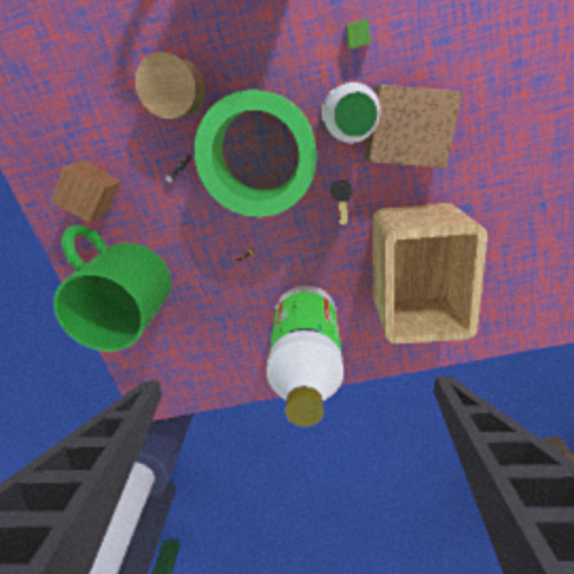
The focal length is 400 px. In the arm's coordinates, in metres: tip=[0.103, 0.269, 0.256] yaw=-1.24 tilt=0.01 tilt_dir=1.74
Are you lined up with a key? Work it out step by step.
Key: pixel (342, 198)
Where the gripper would land: (305, 187)
Error right in the picture ≈ 0.037 m
Error up in the picture ≈ -0.010 m
Picture right, in the arm's axes = (cos(yaw), sin(yaw)) = (cos(-1.24), sin(-1.24)) = (0.325, -0.946)
Picture up, in the arm's axes = (-sin(yaw), cos(yaw)) = (0.946, 0.325)
Move = error right · picture right + error up · picture up = 0.037 · (0.325, -0.946) + (-0.010) · (0.946, 0.325) = (0.003, -0.038) m
New position = tip + move = (0.103, 0.269) + (0.003, -0.038) = (0.106, 0.231) m
Length of the move = √(0.003² + (-0.038)²) = 0.038 m
Lined up (within 0.02 m)? 0.038 ≥ 0.02, so no
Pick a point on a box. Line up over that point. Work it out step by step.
Box: pixel (414, 126)
Where the gripper would land: (305, 187)
Error right in the picture ≈ 0.095 m
Error up in the picture ≈ 0.057 m
Picture right, in the arm's axes = (cos(yaw), sin(yaw)) = (cos(-1.24), sin(-1.24)) = (0.325, -0.946)
Picture up, in the arm's axes = (-sin(yaw), cos(yaw)) = (0.946, 0.325)
Move = error right · picture right + error up · picture up = 0.095 · (0.325, -0.946) + 0.057 · (0.946, 0.325) = (0.085, -0.071) m
New position = tip + move = (0.103, 0.269) + (0.085, -0.071) = (0.188, 0.198) m
Length of the move = √(0.085² + (-0.071)²) = 0.111 m
Lined up already (within 0.02 m)? 0.111 ≥ 0.02, so no
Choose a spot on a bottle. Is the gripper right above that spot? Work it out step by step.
Bottle: pixel (350, 113)
Where the gripper would land: (305, 187)
Error right in the picture ≈ 0.035 m
Error up in the picture ≈ 0.071 m
Picture right, in the arm's axes = (cos(yaw), sin(yaw)) = (cos(-1.24), sin(-1.24)) = (0.325, -0.946)
Picture up, in the arm's axes = (-sin(yaw), cos(yaw)) = (0.946, 0.325)
Move = error right · picture right + error up · picture up = 0.035 · (0.325, -0.946) + 0.071 · (0.946, 0.325) = (0.079, -0.010) m
New position = tip + move = (0.103, 0.269) + (0.079, -0.010) = (0.182, 0.259) m
Length of the move = √(0.079² + (-0.010)²) = 0.080 m
Lined up (within 0.02 m)? 0.080 ≥ 0.02, so no
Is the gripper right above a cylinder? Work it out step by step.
Cylinder: pixel (170, 85)
Where the gripper would land: (305, 187)
Error right in the picture ≈ -0.109 m
Error up in the picture ≈ 0.095 m
Picture right, in the arm's axes = (cos(yaw), sin(yaw)) = (cos(-1.24), sin(-1.24)) = (0.325, -0.946)
Picture up, in the arm's axes = (-sin(yaw), cos(yaw)) = (0.946, 0.325)
Move = error right · picture right + error up · picture up = -0.109 · (0.325, -0.946) + 0.095 · (0.946, 0.325) = (0.054, 0.134) m
New position = tip + move = (0.103, 0.269) + (0.054, 0.134) = (0.157, 0.403) m
Length of the move = √(0.054² + 0.134²) = 0.144 m
Lined up (within 0.02 m)? 0.144 ≥ 0.02, so no
